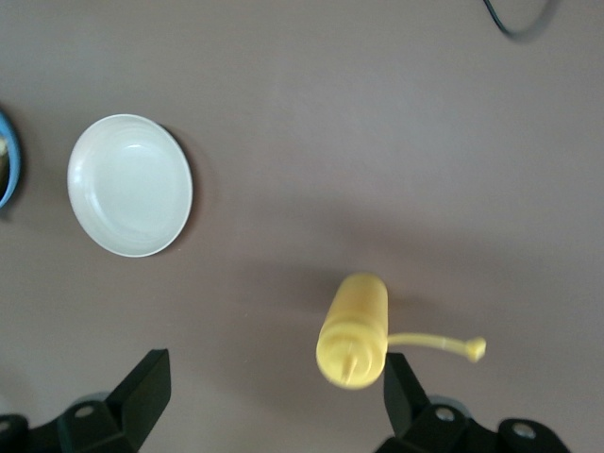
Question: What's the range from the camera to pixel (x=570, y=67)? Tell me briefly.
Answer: Depth: 38.9cm.

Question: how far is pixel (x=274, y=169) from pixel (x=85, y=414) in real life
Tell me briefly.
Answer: About 39.8cm, straight-line.

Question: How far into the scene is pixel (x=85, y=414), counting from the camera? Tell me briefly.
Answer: Estimated at 10.4cm.

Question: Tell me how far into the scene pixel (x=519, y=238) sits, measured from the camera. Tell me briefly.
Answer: 42.5cm.

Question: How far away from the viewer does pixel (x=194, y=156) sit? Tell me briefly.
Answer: 50.3cm from the camera.

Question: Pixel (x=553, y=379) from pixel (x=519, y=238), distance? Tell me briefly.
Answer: Best guess: 18.1cm.

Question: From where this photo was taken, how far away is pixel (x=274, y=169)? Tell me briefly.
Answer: That's 48.0cm.

